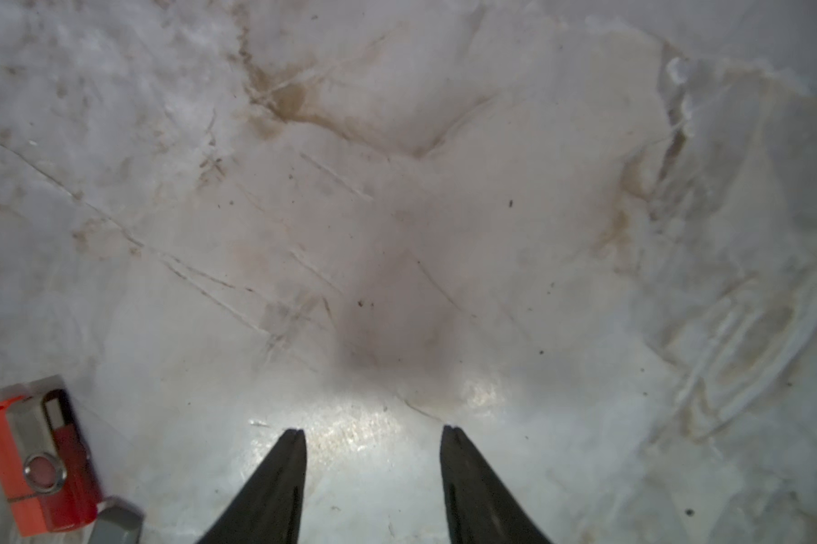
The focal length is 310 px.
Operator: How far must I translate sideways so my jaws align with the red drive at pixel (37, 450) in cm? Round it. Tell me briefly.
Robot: Roughly 14 cm left.
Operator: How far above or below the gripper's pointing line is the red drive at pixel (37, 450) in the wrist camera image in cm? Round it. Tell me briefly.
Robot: About 3 cm down.
